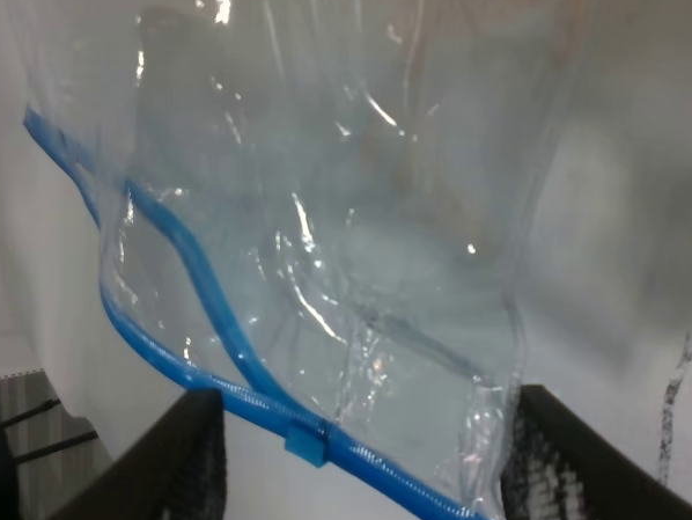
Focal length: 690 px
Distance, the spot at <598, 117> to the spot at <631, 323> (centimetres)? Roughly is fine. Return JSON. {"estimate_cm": 4}
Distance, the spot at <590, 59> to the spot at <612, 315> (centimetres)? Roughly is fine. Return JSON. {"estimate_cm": 5}
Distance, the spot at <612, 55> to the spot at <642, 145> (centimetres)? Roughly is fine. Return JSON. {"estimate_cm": 2}
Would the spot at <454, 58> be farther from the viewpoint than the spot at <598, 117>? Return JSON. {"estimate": true}
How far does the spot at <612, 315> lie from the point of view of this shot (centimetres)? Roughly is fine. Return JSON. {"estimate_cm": 15}
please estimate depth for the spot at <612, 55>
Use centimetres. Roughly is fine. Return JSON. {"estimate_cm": 14}
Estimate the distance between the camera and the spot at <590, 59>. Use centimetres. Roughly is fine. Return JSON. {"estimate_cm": 14}
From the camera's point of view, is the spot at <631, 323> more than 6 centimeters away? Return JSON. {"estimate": true}
